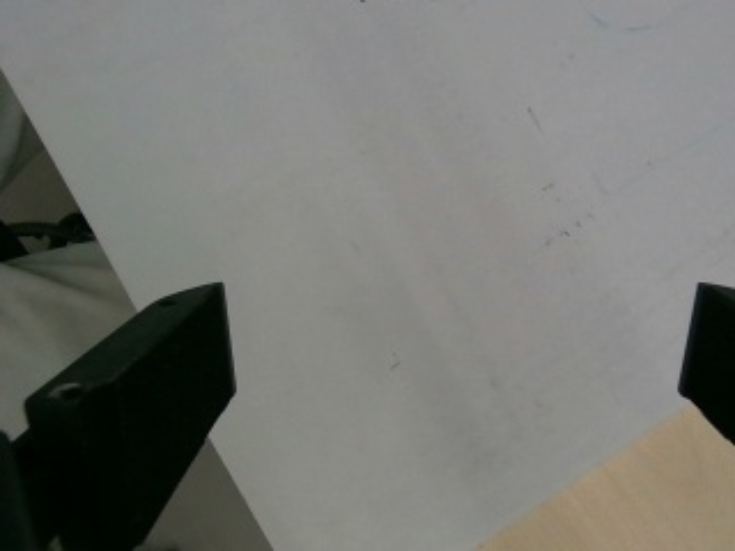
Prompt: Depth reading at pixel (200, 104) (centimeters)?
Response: 27.7cm

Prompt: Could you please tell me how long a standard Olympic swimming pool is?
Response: A standard Olympic swimming pool is 50 metres long.

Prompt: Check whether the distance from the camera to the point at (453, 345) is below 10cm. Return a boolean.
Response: false

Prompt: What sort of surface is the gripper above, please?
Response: It is above a flat, pale surface that has some scuffs and marks on it.

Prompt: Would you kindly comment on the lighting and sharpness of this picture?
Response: Dim, even light; slightly soft focus.

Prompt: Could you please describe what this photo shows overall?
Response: Two black gripper fingers reach in from the left and right edges over a mostly bare, pale grey-white surface with faint smudges and small marks. A patch of light wood shows at the lower right. Along the left edge there is a dim area with greyish material and something dark.

